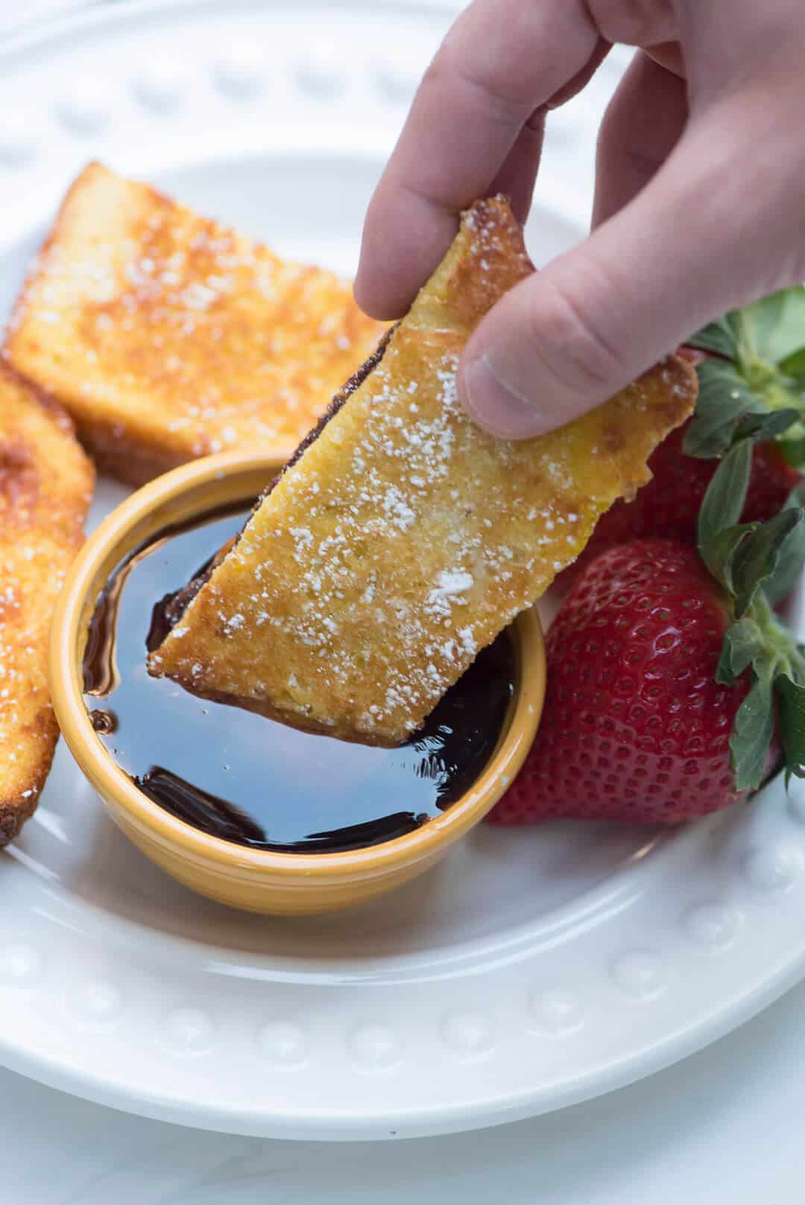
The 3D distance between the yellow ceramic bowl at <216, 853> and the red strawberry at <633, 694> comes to 6.2 centimeters.
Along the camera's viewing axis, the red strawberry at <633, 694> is 26.4 centimeters out.
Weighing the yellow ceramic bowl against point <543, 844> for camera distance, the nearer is the yellow ceramic bowl.
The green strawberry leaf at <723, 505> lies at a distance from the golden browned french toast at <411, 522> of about 5.2 centimeters.
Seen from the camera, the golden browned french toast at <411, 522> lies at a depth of 24.8 centimeters.
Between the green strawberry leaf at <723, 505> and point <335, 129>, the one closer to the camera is the green strawberry leaf at <723, 505>.
